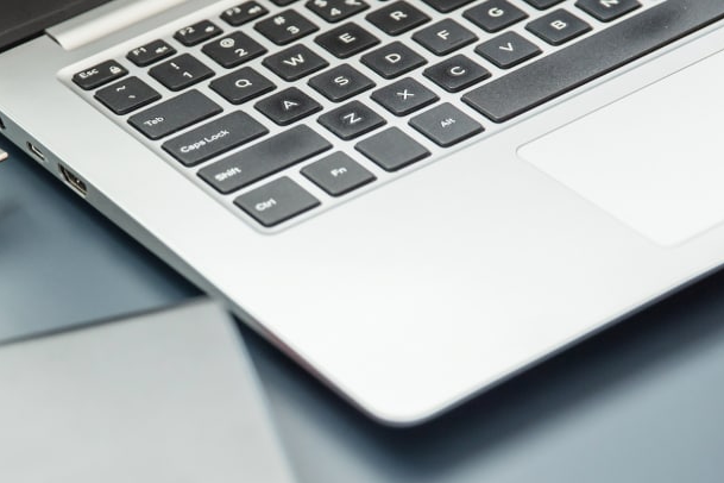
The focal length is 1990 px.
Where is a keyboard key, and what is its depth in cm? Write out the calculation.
Location: (264, 158)
Endpoints: (205, 181), (322, 137)
Size in pixels = √((322 - 205)² + (181 - 137)²) = 125 px
Actual size ≈ 3.7 cm
Depth = focal length · actual size / size in pixels = 1990 · 3.7 / 125 = 58.9 cm
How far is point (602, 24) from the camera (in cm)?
62.8
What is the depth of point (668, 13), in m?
0.630
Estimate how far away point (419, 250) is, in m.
0.562
